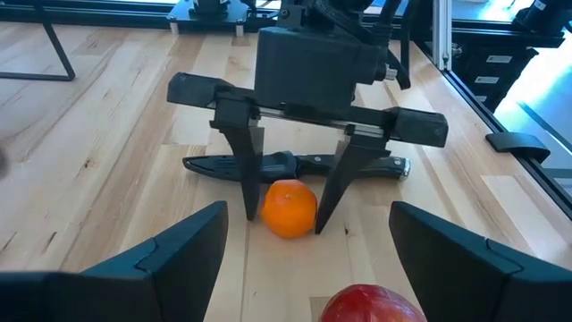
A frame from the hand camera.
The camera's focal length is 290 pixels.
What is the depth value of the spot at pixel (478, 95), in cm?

Approximately 57.9 centimeters.

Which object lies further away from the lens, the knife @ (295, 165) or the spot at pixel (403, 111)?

The knife @ (295, 165).

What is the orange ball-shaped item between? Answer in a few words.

The other gripper's fingers

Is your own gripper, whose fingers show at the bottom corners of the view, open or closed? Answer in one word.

Open

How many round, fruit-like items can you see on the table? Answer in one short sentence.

There are two round, fruit-like items.

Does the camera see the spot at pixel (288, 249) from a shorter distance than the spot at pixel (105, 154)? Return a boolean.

True

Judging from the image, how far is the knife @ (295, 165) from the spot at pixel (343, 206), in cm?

Approximately 5.2 centimeters.

